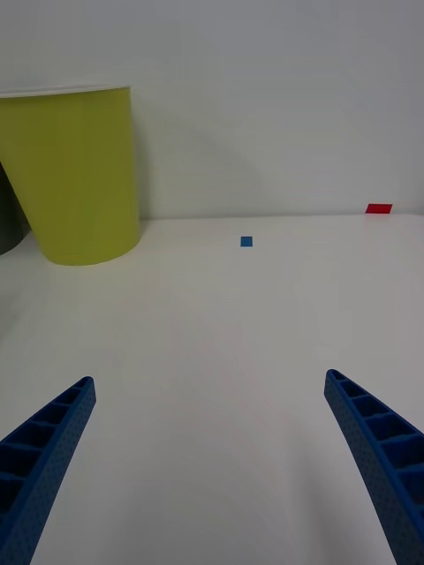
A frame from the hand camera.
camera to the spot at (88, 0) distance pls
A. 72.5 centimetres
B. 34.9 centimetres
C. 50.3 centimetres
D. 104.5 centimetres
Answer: C
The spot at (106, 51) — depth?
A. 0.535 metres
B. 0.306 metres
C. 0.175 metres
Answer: A
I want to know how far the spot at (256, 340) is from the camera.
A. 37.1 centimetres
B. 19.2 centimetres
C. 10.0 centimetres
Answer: A
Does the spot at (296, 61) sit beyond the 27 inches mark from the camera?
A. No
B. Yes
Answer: A
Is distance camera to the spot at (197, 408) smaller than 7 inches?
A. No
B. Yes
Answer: A
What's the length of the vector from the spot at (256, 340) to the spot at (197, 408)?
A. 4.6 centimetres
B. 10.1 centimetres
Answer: B
